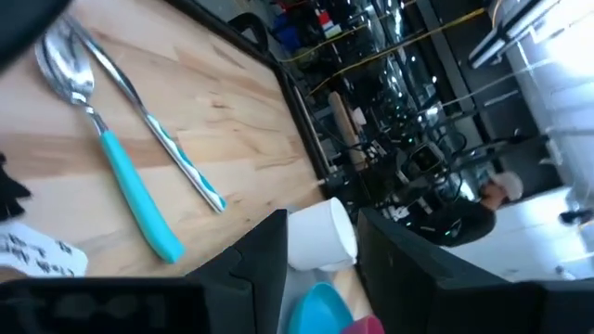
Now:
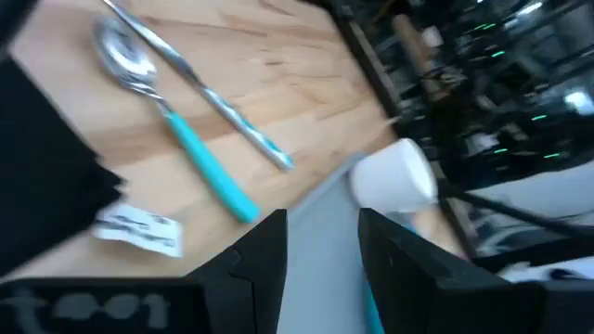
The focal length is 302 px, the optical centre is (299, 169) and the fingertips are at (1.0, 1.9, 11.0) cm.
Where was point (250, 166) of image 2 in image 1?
[180, 202]
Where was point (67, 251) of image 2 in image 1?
out of view
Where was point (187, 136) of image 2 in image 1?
[118, 158]
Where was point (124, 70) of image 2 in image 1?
[63, 76]
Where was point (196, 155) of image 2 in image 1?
[124, 179]
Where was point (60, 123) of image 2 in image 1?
out of view
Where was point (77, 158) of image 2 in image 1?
out of view
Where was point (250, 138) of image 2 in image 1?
[185, 173]
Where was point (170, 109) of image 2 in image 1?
[103, 126]
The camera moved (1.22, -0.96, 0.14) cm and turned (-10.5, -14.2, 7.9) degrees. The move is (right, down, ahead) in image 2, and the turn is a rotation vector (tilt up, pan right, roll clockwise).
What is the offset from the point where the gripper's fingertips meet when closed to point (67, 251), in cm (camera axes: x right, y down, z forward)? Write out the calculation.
In image 1: out of view, so can't triangulate
Estimated depth ≈ 16.5 cm
Right of the camera ≈ -12.9 cm
Down from the camera ≈ 4.6 cm
Offset = (right, down, depth) − fingertips = (-12.9, 4.6, 16.5) − (1.0, 1.9, 11.0) = (-13.9, 2.7, 5.5) cm
Between the fingers? no
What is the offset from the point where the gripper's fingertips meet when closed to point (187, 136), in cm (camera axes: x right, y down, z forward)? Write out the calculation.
In image 1: (118, 158)
Lens distortion: small, but the shift is too small to rely on once the turn is undone
Estimated depth ≈ 24.3 cm
Right of the camera = (x − centre x) × depth ÷ focal length = (187 − 299) × 24.3 ÷ 302 = -9.0 cm
Down from the camera = (y − centre y) × depth ÷ focal length = (136 − 169) × 24.3 ÷ 302 = -2.7 cm
Offset = (right, down, depth) − fingertips = (-9.0, -2.7, 24.3) − (1.0, 1.9, 11.0) = (-10.0, -4.6, 13.3) cm
Between the fingers? no
